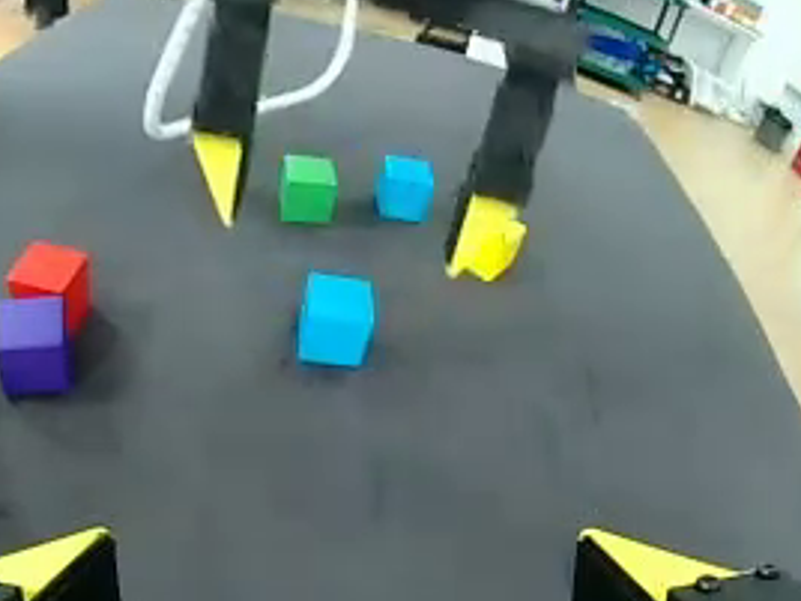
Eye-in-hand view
The width of the blue cube located at <339, 303> is 0.032 m.
The segment joining the red cube located at <46, 267> and the blue cube located at <339, 303> has a length of 0.136 m.
